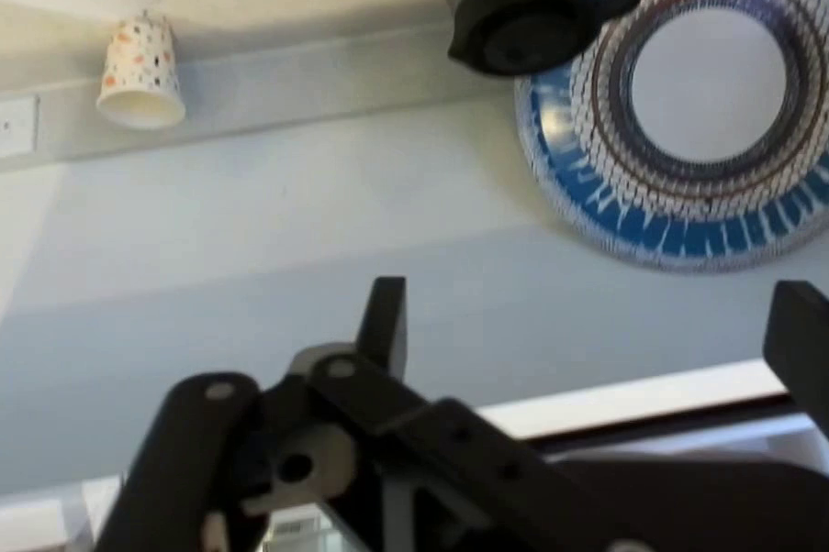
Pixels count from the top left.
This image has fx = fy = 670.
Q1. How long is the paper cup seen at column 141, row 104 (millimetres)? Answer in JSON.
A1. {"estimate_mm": 129}

